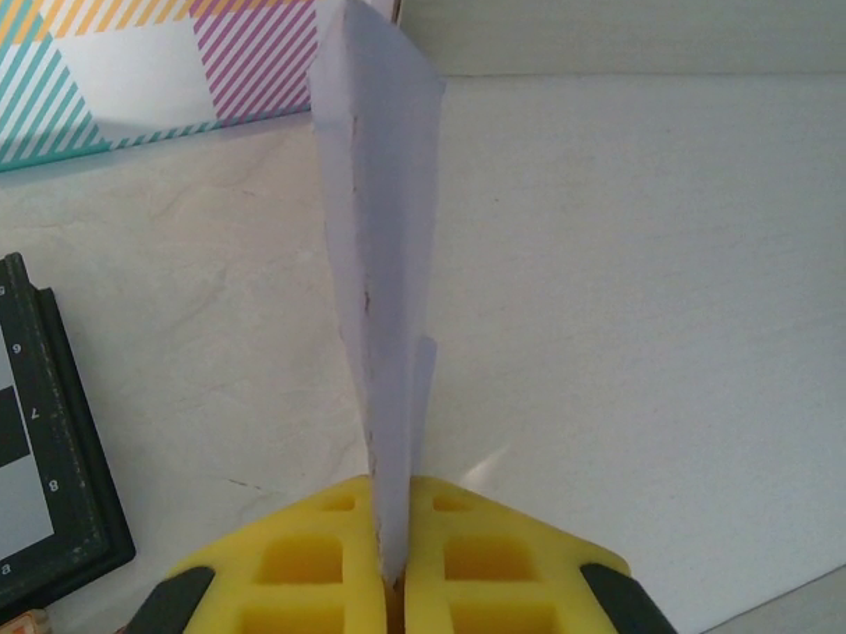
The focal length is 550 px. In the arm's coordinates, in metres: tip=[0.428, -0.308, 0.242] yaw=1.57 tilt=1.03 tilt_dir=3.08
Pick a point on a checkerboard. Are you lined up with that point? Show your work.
Checkerboard: pixel (10, 439)
Spot straight below the gripper: (354, 602)
Error right in the image ≈ -0.169 m
Error up in the image ≈ 0.066 m
Image right, in the arm's axes = (cos(yaw), sin(yaw)) = (cos(1.57), sin(1.57)) = (0.001, 1.000)
Image up, in the arm's axes = (-sin(yaw), cos(yaw)) = (-1.000, 0.001)
Move = error right × image right + error up × image up = -0.169 × (0.001, 1.000) + 0.066 × (-1.000, 0.001) = (-0.066, -0.169) m
Target = tip + move = (0.428, -0.308) + (-0.066, -0.169) = (0.362, -0.477) m
Length of the move = √((-0.066)² + (-0.169)²) = 0.181 m
Lined up (within 0.02 m)? 0.181 ≥ 0.02, so no
